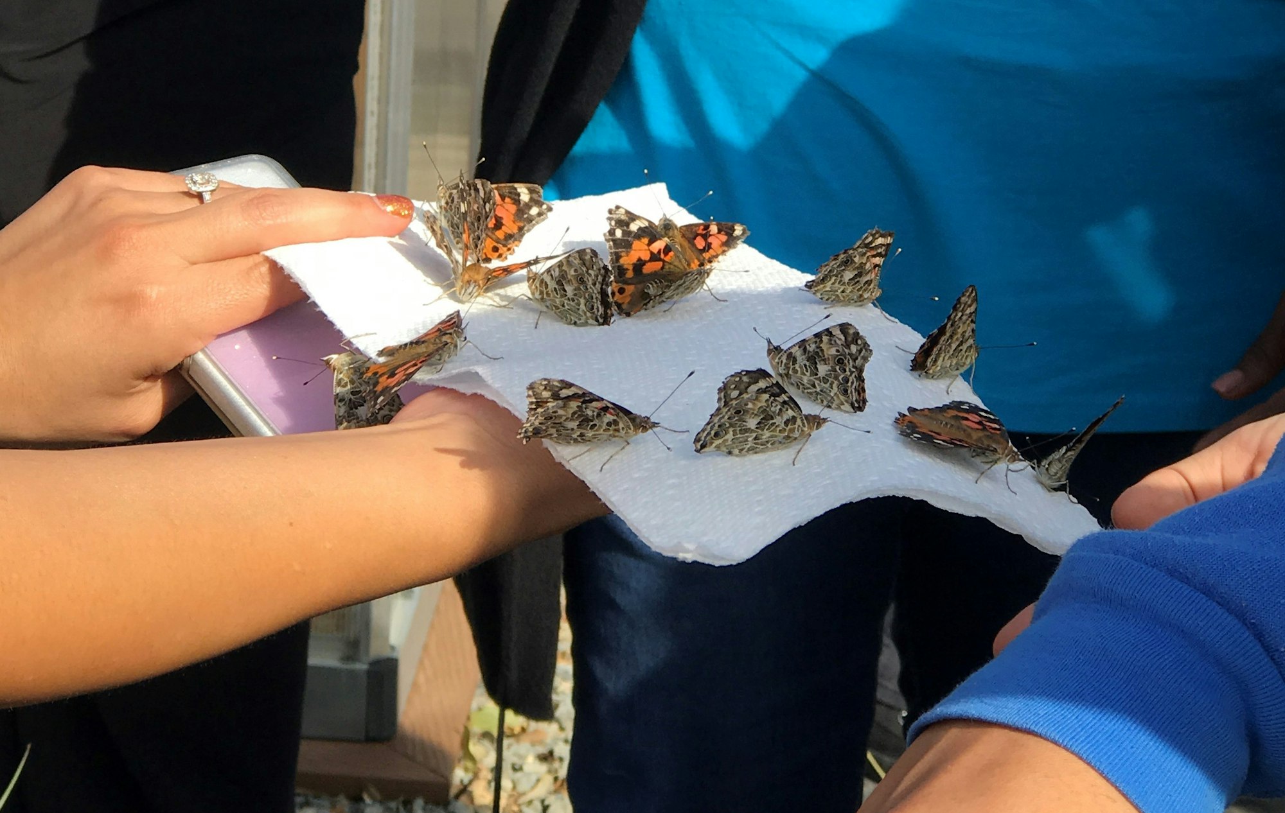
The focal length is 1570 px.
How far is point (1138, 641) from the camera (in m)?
0.37
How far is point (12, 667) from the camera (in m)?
0.41
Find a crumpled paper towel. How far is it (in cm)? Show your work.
Position in the image: (654, 363)
Edges: (281, 248), (1091, 530)
Size in the image = √((1091 − 281)² + (530 − 248)²) = 858 px
Real size ≈ 27.6 cm
Depth = focal length × real size ÷ size in the image = 1570 × 27.6 ÷ 858 = 50.5 cm
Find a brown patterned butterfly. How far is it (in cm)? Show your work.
Position in the image: (582, 416)
Edges: (527, 411), (680, 431)
Size in the image = √((680 − 527)² + (431 − 411)²) = 154 px
Real size ≈ 4.6 cm
Depth = focal length × real size ÷ size in the image = 1570 × 4.6 ÷ 154 = 46.9 cm
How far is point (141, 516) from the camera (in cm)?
42.6
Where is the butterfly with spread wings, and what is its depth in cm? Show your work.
Position in the image: (662, 257)
Edges: (613, 270), (748, 234)
Size in the image = √((748 − 613)² + (270 − 234)²) = 140 px
Real size ≈ 4.9 cm
Depth = focal length × real size ÷ size in the image = 1570 × 4.9 ÷ 140 = 55.0 cm
